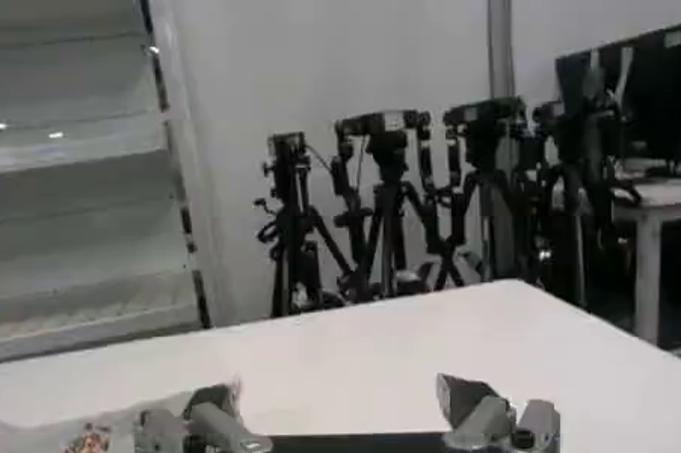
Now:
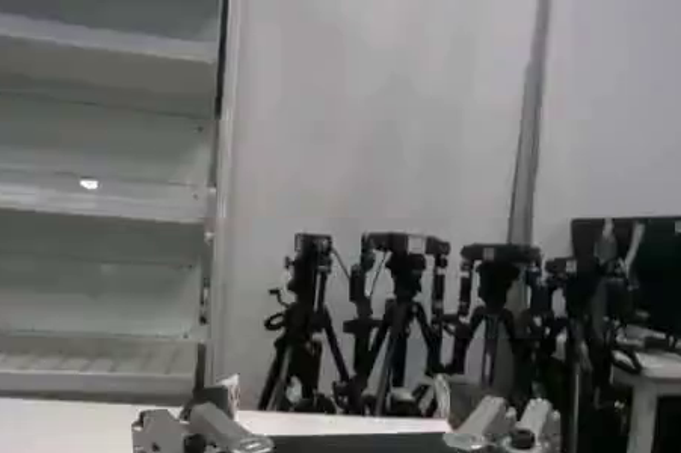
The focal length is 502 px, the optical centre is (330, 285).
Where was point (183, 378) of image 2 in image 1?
[188, 305]
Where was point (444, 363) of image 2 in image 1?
[444, 236]
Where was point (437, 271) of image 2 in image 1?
[421, 144]
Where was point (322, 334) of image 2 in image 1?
[315, 234]
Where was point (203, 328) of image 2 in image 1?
[193, 255]
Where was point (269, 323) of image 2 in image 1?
[262, 236]
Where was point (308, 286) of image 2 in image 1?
[290, 188]
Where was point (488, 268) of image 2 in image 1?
[472, 130]
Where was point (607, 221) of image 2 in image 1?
[593, 51]
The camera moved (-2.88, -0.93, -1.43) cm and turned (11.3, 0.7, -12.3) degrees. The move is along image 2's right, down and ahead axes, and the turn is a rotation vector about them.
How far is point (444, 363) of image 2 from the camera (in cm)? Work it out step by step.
Match in image 1: (444, 236)
Lens distortion: small
With the camera's turn undone = (444, 236) rotated by (-11.3, -0.7, 12.3) degrees = (435, 359)
Shift in x = 435 - 444 = -9 px, too small to triangulate
Depth by eye ~ 149.2 cm
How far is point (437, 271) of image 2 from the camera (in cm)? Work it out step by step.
Match in image 1: (421, 144)
Lens distortion: small
With the camera's turn undone = (421, 144) rotated by (-11.3, -0.7, 12.3) degrees = (429, 267)
Shift in x = 429 - 437 = -8 px, too small to triangulate
Depth by eye ~ 142.6 cm
